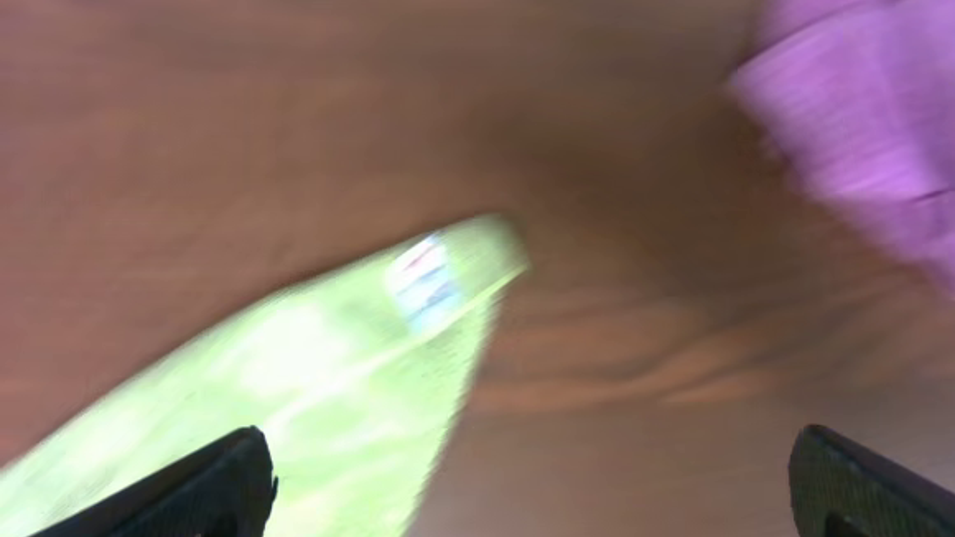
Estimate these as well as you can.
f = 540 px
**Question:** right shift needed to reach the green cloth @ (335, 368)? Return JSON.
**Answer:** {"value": false}

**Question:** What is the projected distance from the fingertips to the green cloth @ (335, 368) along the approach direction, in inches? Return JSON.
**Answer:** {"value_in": 5.8}

